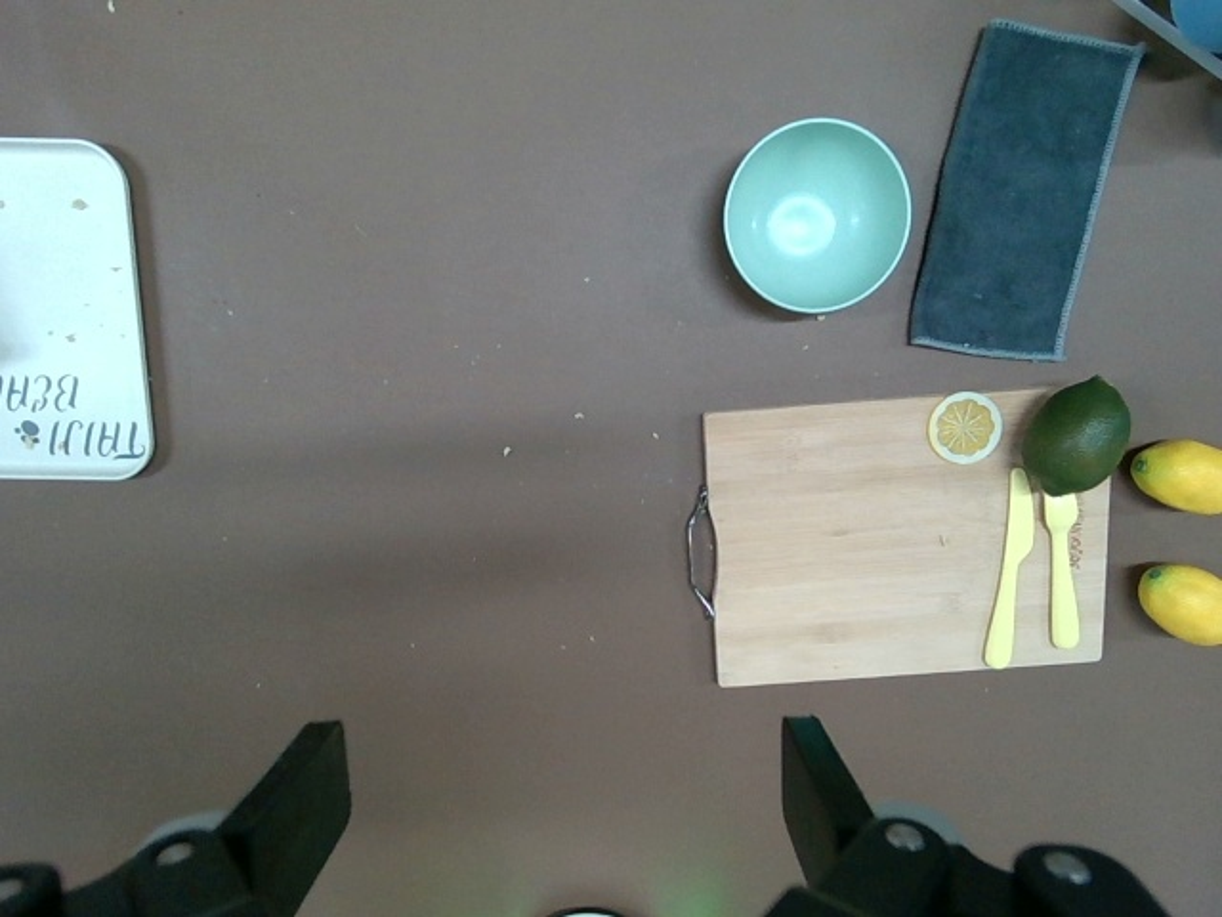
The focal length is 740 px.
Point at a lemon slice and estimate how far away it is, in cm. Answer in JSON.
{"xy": [965, 425], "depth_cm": 58.5}
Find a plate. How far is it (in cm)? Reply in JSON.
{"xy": [73, 371], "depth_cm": 59.8}
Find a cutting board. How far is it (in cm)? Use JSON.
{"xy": [860, 543], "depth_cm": 60.6}
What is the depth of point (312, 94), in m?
0.560
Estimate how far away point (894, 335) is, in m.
0.588
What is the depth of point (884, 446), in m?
0.591
